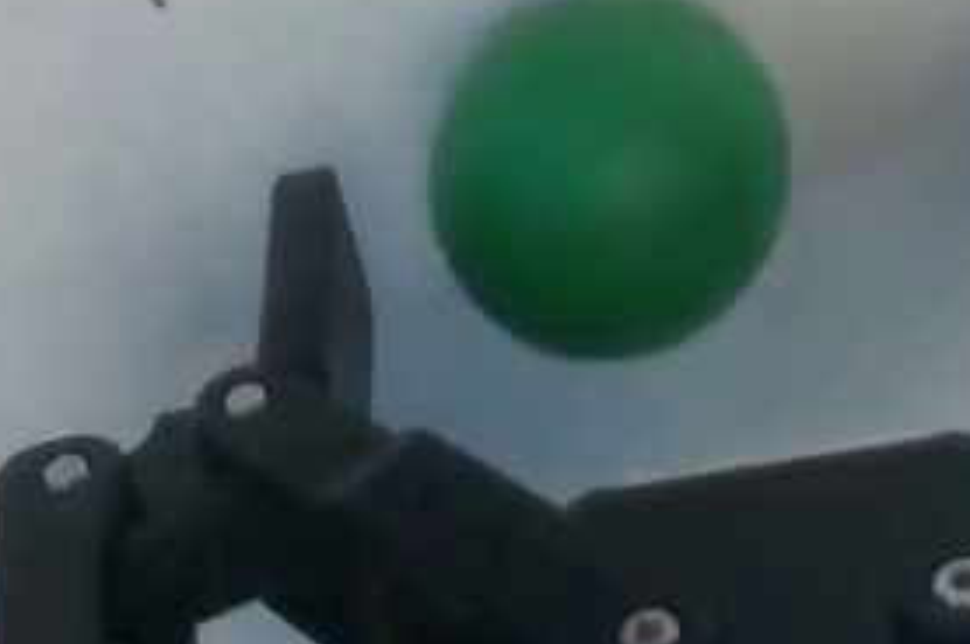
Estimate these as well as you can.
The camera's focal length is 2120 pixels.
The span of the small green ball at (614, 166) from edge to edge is 4.1 centimeters.
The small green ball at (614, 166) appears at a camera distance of 23.2 centimeters.
